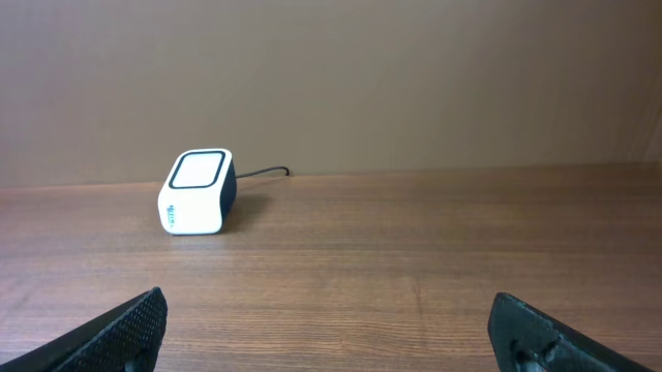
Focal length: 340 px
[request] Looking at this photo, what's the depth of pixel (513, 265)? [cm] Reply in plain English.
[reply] Relative to the camera, pixel (513, 265) sits at a depth of 37.4 cm.
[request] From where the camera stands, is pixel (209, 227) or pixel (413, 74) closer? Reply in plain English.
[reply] Measured from the camera, the closer of pixel (209, 227) and pixel (413, 74) is pixel (209, 227).
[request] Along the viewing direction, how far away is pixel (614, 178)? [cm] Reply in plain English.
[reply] Judging by eye, pixel (614, 178) is 54.1 cm from the camera.
